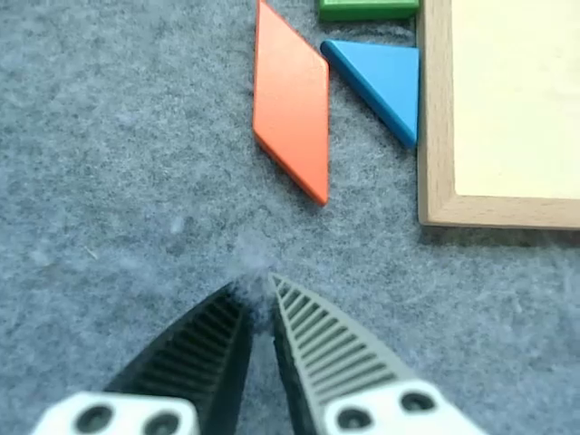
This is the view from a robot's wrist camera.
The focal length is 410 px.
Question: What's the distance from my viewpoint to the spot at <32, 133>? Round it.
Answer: 14 cm

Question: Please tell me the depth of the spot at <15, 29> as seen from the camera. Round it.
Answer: 14 cm

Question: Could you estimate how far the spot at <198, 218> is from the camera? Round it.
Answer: 14 cm

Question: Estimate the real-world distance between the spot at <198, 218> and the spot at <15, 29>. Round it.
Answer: 10 cm

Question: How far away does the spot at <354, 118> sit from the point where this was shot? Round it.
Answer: 15 cm

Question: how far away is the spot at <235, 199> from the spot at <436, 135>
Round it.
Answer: 7 cm

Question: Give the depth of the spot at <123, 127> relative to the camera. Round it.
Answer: 14 cm

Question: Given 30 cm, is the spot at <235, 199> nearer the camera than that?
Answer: yep

